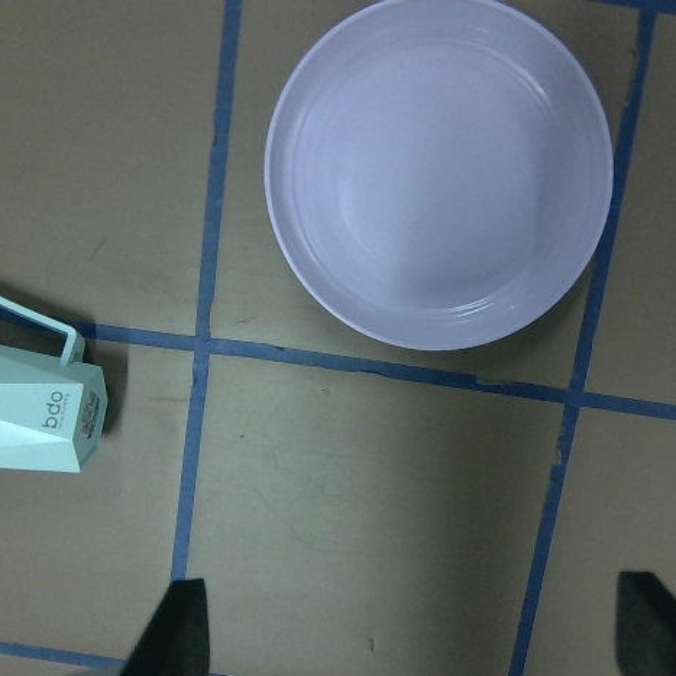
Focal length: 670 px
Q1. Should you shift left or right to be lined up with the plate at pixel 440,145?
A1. Right.

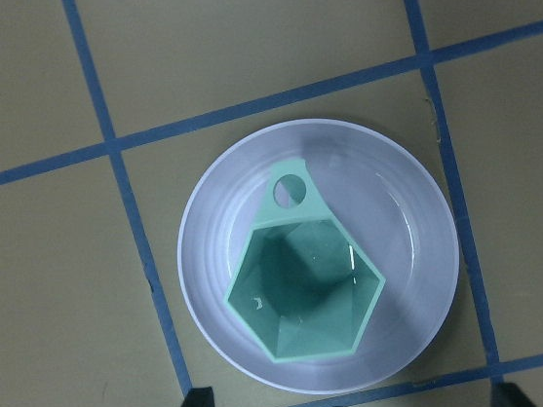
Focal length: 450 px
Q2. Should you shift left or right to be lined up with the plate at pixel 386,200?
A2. Right.

